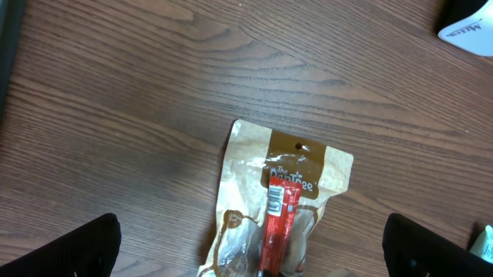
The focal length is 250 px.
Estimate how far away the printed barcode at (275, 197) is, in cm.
27.7
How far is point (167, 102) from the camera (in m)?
0.266
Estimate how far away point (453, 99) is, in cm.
32.2
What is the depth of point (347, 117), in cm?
30.2
